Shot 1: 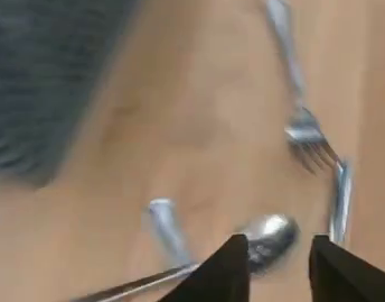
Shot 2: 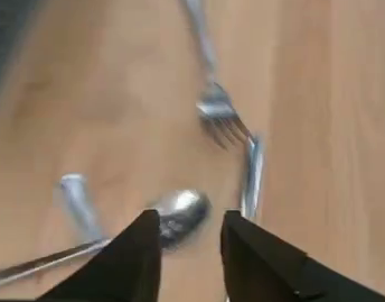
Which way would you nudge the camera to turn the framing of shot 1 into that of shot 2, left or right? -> right
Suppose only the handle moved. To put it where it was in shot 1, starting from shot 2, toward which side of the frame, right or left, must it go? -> right
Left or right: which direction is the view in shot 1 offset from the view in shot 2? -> left
